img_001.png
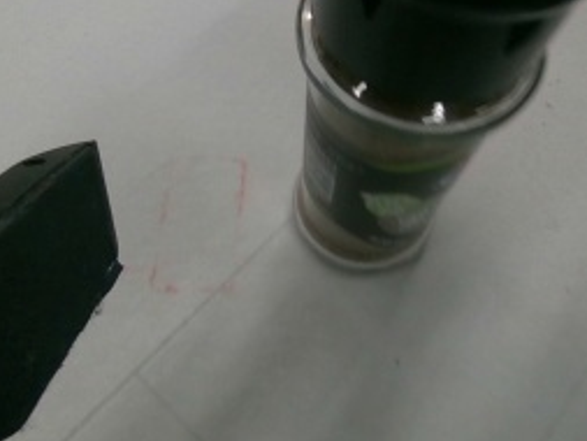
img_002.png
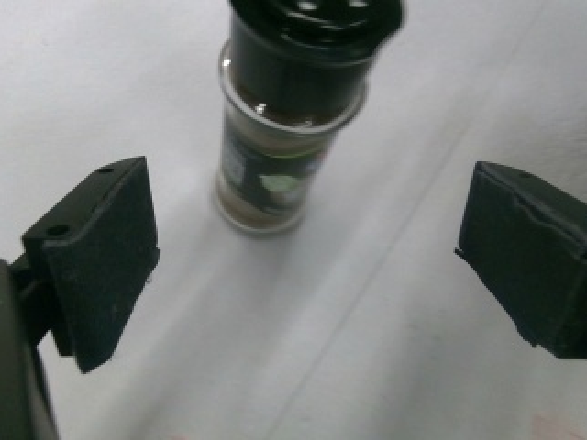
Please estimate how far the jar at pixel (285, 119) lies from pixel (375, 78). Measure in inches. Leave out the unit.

5.7

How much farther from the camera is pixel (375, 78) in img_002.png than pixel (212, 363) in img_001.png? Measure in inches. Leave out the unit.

3.5

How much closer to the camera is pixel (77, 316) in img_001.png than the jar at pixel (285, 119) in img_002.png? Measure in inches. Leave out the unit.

0.9

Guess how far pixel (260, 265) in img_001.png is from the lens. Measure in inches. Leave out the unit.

5.9

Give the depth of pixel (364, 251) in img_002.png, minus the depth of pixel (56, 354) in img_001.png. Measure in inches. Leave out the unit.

4.1

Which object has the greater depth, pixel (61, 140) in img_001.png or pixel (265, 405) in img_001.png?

pixel (61, 140) in img_001.png

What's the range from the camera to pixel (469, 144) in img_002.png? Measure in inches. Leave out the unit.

8.7

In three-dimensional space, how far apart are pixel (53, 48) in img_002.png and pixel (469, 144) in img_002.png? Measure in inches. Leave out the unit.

8.7

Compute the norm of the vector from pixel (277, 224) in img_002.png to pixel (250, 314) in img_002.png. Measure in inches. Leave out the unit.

1.5

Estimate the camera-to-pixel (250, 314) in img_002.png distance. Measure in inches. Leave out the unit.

6.2

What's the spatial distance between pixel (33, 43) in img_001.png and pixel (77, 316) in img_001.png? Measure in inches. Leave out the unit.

5.4

